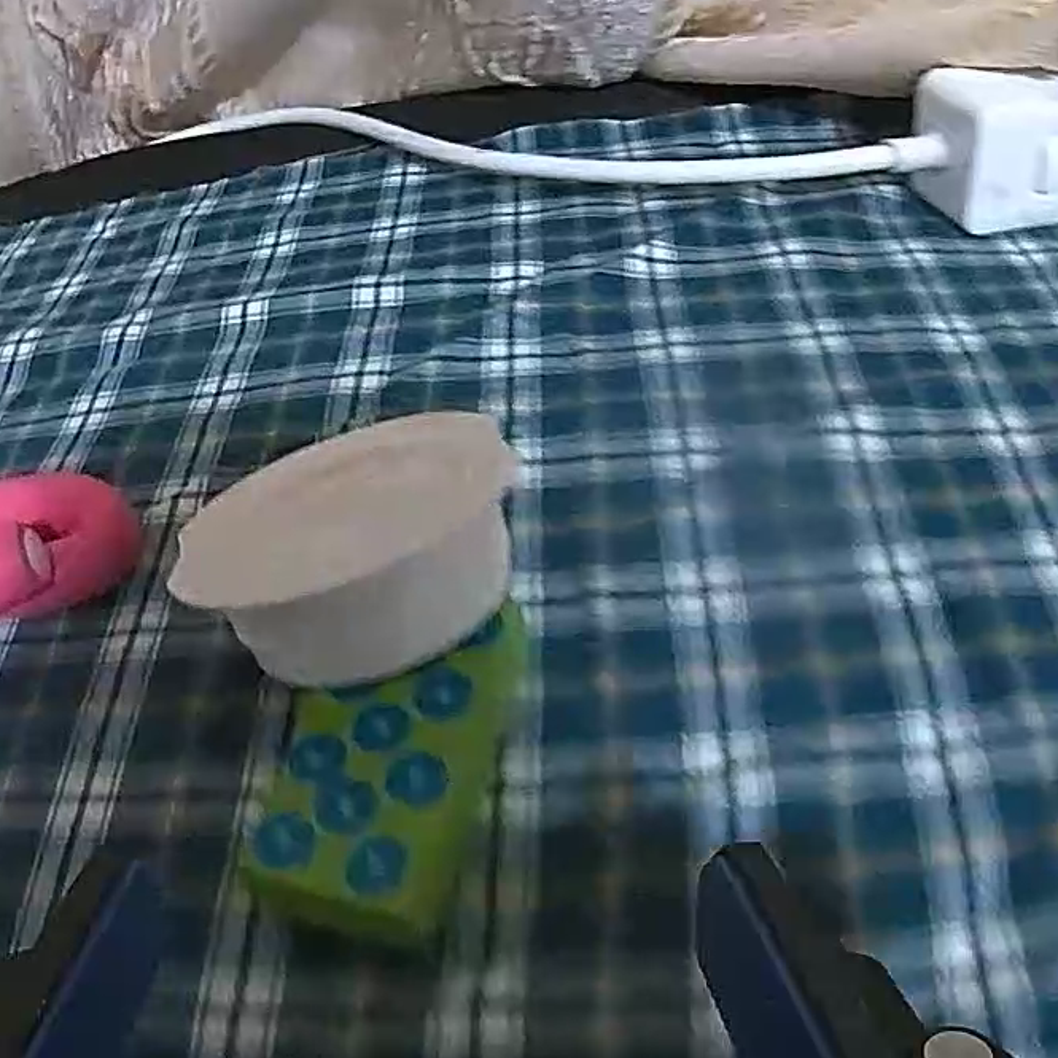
Reading the picture downward from its upper edge, which comes last, the white cup or the green dotted brick near 392,781? The green dotted brick
If a printed copy of the photo were rotated by 180 degrees twice, where would the white cup be, right or left? Left
Which of the white cup or the green dotted brick near 392,781 sits with a smaller gap to the image's lower border? The green dotted brick
